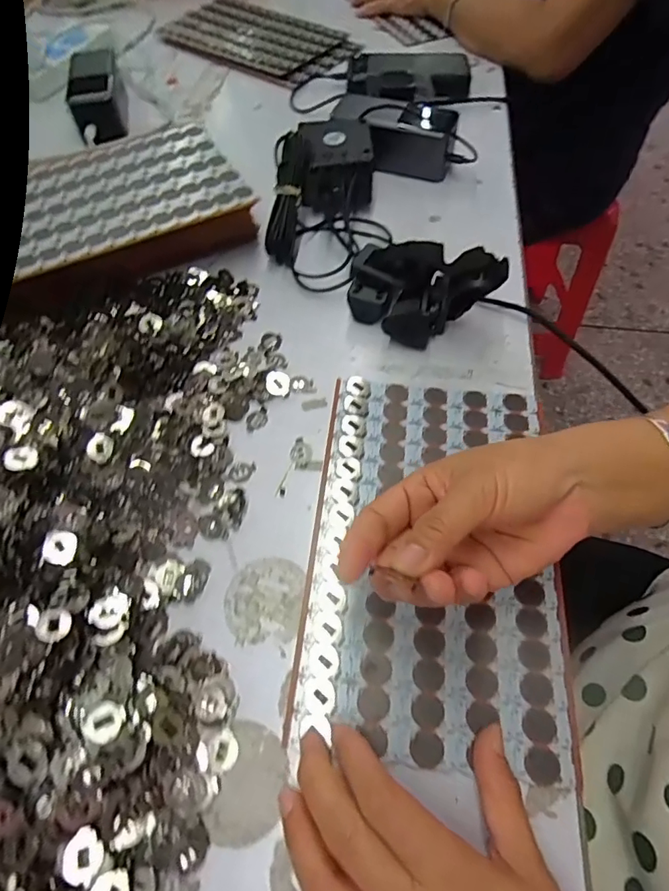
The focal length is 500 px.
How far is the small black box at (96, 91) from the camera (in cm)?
61.1
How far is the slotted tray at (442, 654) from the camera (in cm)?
32.6
